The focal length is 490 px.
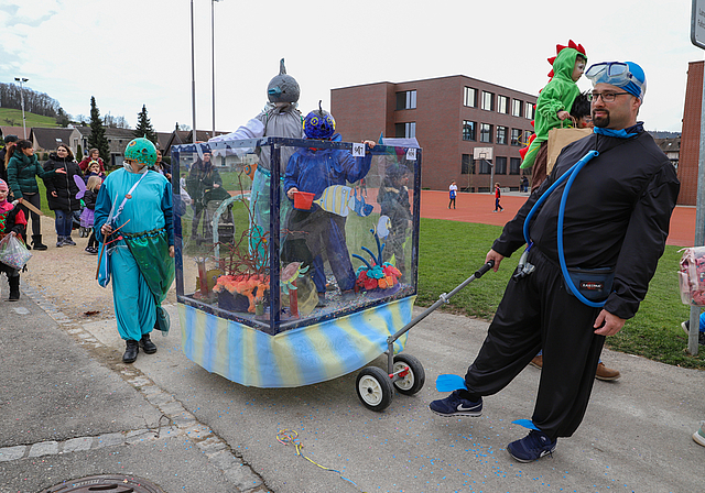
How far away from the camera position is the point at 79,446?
271cm

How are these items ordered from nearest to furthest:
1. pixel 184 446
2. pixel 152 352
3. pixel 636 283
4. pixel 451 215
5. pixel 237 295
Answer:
pixel 636 283 → pixel 184 446 → pixel 237 295 → pixel 152 352 → pixel 451 215

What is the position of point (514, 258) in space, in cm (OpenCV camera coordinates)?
(292, 21, 886)

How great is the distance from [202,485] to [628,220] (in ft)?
7.77

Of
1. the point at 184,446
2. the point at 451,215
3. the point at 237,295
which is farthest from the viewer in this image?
the point at 451,215

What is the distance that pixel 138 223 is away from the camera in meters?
3.91

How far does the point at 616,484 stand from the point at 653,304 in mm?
3852

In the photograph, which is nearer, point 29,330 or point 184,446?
point 184,446

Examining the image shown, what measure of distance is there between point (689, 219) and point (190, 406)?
68.5 ft

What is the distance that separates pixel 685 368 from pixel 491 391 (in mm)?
2063

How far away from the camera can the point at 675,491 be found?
2.33 m

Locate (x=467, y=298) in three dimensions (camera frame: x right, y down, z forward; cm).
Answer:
(139, 63, 595)

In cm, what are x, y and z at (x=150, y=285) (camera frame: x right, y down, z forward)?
(-168, 33, 410)

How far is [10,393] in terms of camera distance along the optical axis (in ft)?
11.0

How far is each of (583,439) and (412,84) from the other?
4750 cm

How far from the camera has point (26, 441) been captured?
108 inches

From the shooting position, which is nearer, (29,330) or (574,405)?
(574,405)

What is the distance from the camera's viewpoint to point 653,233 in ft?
7.01

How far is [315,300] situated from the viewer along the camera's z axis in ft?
11.0

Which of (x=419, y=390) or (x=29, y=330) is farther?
(x=29, y=330)

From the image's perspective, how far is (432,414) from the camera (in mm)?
3107

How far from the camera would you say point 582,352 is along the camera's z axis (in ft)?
7.77

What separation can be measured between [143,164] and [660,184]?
140 inches
